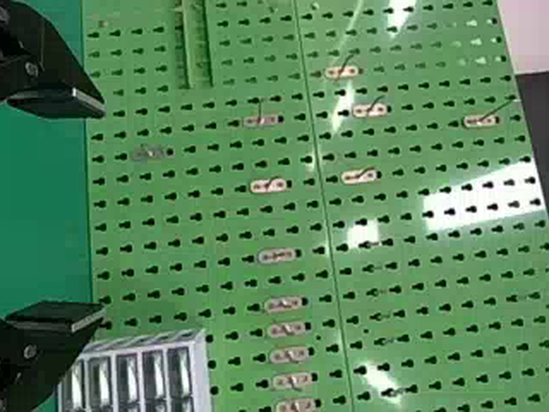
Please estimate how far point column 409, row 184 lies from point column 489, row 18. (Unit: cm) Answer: About 47.7 cm.
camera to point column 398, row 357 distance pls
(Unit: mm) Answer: About 758 mm from the camera.
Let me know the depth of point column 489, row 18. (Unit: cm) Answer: Roughly 91.2 cm from the viewpoint.
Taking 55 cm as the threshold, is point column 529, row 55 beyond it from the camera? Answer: yes
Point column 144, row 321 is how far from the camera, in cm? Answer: 73.6 cm from the camera.
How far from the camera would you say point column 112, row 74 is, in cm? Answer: 82.2 cm from the camera.
